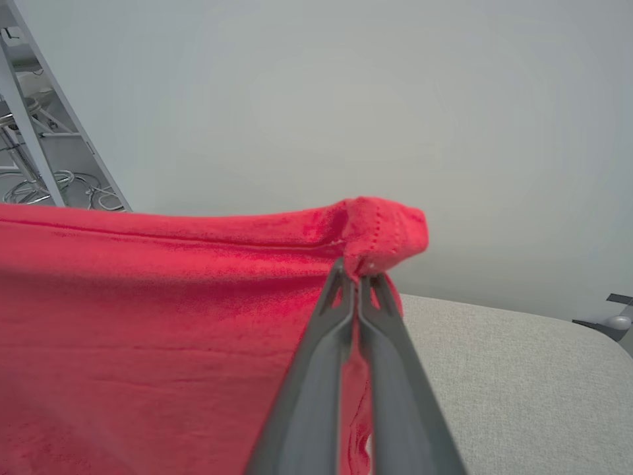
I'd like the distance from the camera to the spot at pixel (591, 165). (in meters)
0.41 meters or so.
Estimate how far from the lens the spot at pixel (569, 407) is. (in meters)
The camera is 0.33 meters from the spot at pixel (569, 407).
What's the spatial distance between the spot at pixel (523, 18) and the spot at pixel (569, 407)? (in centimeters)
Around 45 centimeters.
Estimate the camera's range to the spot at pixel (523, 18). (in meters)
I'd say 0.35 meters.
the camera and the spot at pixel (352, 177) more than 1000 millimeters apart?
Nope
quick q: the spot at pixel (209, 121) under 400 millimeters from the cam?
Nope
